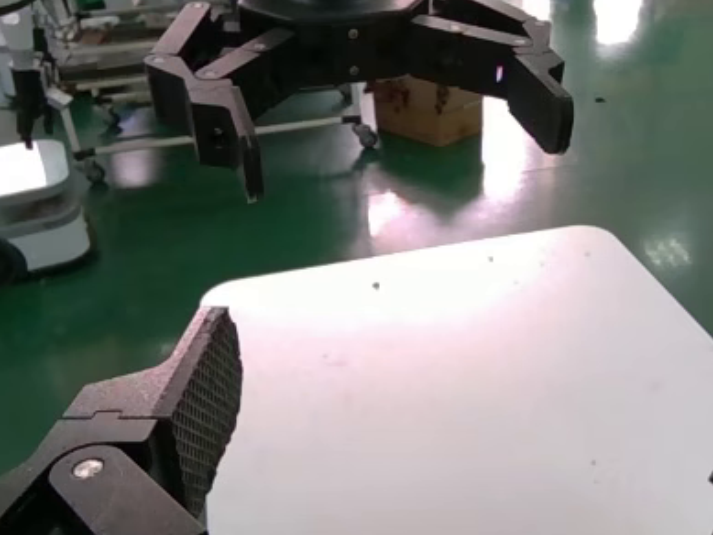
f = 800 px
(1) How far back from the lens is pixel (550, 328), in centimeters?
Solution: 92.2 centimeters
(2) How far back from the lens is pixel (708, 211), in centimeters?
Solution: 257.2 centimeters
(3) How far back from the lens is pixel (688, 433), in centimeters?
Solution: 76.0 centimeters
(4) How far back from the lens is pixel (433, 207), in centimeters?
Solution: 274.9 centimeters
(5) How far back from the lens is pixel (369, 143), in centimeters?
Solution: 322.1 centimeters
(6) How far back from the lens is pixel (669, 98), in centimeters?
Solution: 347.3 centimeters
